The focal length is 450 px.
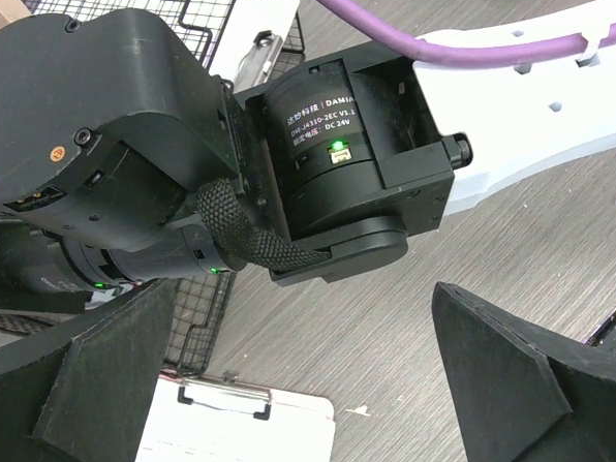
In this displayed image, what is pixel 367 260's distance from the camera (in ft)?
0.56

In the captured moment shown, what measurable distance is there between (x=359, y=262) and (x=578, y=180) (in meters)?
0.41

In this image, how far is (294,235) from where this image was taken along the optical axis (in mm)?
170

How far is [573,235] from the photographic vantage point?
0.45 metres

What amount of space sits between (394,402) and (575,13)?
35.9 cm

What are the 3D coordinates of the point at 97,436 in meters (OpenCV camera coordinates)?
(-0.046, 0.045, 0.096)

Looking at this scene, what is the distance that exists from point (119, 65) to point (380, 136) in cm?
9.1

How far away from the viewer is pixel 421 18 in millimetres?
555

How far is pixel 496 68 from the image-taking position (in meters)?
0.16

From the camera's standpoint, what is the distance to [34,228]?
0.18m

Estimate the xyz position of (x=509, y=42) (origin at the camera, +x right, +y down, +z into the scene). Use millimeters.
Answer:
(76, -71, 168)

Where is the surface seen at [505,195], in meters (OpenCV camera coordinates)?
(0.211, -0.037, 0.473)

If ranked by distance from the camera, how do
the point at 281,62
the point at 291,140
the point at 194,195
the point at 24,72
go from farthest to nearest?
the point at 281,62, the point at 291,140, the point at 194,195, the point at 24,72

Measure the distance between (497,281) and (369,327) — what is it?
13.7cm

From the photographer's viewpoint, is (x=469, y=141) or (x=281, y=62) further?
(x=281, y=62)

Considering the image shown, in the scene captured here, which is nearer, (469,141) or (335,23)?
(469,141)

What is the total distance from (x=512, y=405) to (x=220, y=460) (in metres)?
0.40

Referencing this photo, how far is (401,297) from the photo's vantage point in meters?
0.46

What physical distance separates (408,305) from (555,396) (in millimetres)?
384

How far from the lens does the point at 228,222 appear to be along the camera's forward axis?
0.489 feet

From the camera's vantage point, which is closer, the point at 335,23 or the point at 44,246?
the point at 44,246

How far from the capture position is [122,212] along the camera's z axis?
127mm

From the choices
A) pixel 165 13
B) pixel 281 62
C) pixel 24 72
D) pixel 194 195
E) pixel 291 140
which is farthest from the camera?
pixel 281 62
